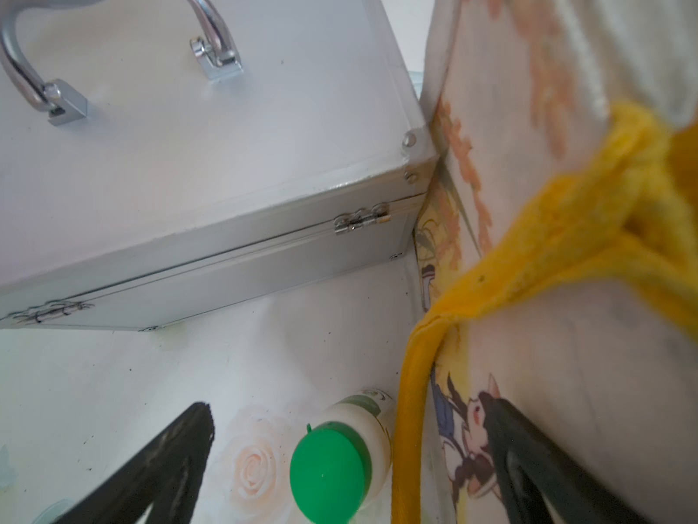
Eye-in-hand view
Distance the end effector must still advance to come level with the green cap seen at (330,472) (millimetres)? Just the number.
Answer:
24
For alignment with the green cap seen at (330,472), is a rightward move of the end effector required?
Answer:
No.
